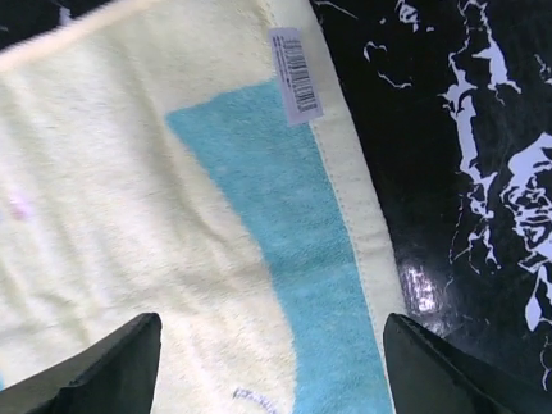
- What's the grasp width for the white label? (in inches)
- 0.5 inches
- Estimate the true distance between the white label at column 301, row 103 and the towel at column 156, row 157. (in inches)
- 2.6 inches
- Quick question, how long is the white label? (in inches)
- 1.4 inches
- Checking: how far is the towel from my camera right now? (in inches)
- 8.6 inches
